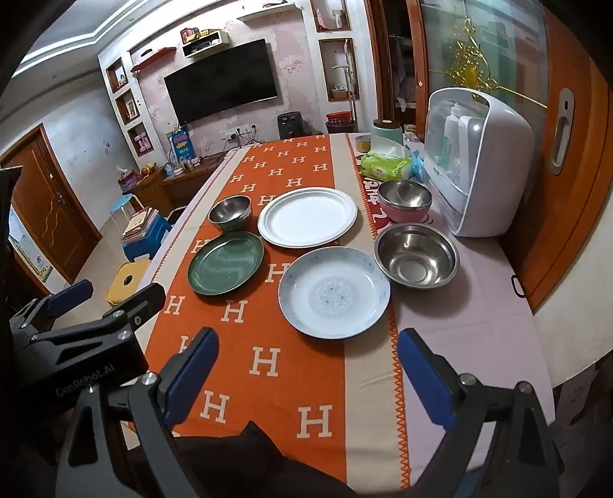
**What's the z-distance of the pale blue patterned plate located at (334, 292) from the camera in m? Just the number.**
0.381

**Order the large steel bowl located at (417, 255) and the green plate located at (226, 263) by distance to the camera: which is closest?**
large steel bowl

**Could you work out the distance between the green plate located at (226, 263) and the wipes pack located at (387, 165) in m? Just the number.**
0.481

